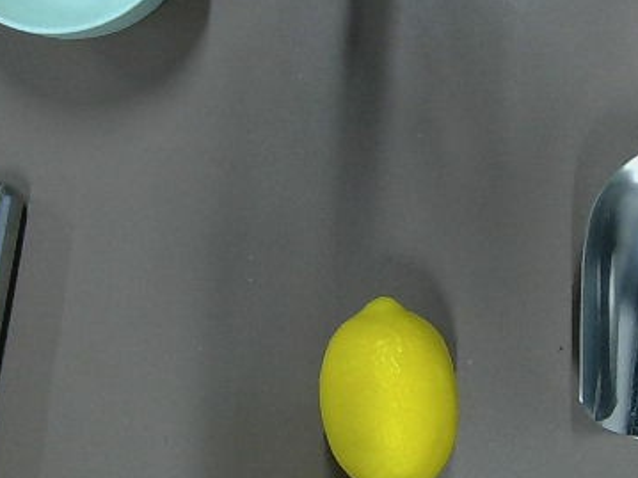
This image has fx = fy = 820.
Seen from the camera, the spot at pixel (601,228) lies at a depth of 15.0 in.
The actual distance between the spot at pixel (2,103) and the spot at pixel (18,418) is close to 6.8 in.
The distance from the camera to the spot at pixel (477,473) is 16.3 in.
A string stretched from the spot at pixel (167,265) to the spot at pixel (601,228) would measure 8.8 in.
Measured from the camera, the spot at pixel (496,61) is 16.9 in away.
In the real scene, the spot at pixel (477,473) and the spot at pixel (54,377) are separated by 8.9 in, point to point.
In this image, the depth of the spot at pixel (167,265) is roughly 17.5 in.
